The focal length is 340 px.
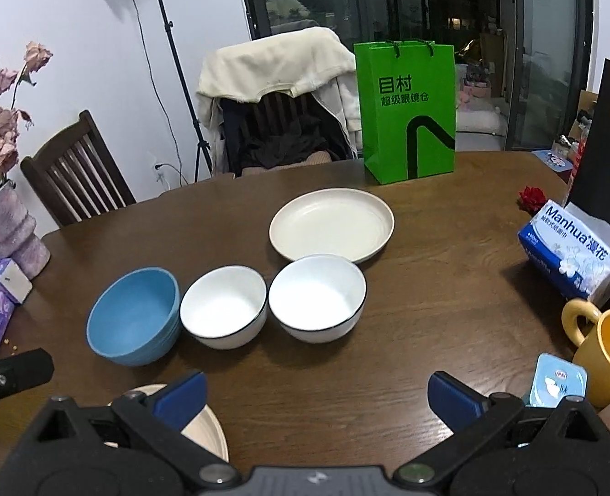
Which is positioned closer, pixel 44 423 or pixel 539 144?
pixel 44 423

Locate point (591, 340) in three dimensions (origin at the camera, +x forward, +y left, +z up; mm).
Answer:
(279, -334, -95)

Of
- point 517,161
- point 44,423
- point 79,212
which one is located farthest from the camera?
point 79,212

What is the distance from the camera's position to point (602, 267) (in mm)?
302

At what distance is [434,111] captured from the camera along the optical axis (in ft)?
1.975

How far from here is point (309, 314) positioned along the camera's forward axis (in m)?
0.445

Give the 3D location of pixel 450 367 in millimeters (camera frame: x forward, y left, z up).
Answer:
(364, -176, -141)

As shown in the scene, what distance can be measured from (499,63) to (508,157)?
137.96 inches

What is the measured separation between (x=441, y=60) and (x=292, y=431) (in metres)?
0.660

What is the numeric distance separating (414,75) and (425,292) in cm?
40.1

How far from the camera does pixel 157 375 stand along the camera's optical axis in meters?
0.420

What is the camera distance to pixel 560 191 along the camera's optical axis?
604 mm

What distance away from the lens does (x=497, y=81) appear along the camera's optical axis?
316.5 cm

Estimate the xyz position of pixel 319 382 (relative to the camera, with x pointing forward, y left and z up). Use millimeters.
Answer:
(381, -17, -159)

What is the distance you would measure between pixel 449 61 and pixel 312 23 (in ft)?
5.309

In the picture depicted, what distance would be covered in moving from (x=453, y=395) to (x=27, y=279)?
91.4 cm

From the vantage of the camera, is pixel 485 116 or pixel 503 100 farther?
pixel 503 100

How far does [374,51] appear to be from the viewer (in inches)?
20.36

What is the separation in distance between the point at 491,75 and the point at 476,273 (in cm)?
389.9

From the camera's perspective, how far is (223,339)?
38.3cm

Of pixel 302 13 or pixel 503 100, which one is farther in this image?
pixel 503 100

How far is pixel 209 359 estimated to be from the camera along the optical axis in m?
0.429

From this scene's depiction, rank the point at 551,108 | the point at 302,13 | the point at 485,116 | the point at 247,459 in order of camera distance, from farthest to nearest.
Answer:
the point at 485,116 → the point at 551,108 → the point at 302,13 → the point at 247,459
